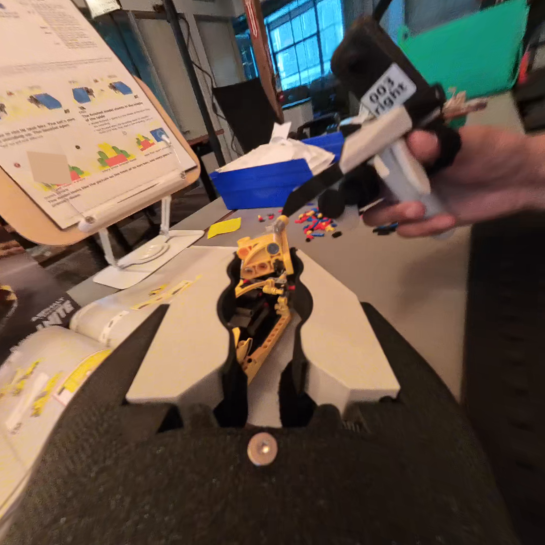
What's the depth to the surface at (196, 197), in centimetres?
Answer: 386.6
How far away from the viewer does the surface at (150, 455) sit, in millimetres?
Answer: 48
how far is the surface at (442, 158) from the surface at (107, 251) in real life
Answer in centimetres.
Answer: 54.0
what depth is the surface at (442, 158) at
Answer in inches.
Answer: 7.3
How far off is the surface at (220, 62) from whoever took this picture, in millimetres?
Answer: 4766
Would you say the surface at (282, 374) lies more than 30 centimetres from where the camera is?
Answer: no
